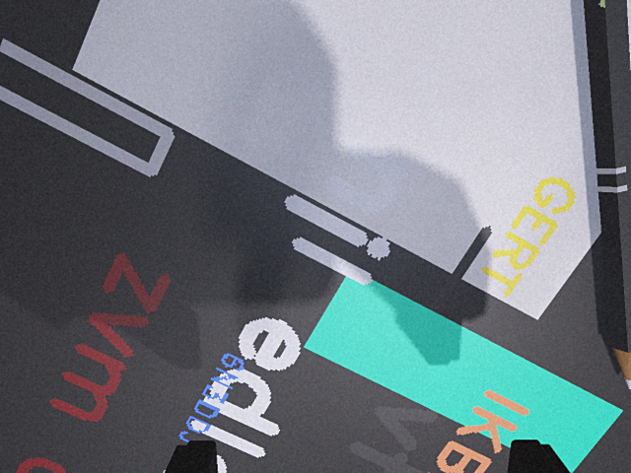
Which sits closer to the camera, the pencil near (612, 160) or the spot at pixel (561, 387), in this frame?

The pencil near (612, 160).

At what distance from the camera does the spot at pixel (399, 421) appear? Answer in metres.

Around 0.152 m.

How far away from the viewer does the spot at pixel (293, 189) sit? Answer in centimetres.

Around 13.2 cm.

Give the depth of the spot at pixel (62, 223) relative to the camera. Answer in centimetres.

Around 13.3 cm.

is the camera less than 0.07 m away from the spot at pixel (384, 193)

No.

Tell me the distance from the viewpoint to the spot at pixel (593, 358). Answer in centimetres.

Around 14.7 cm.

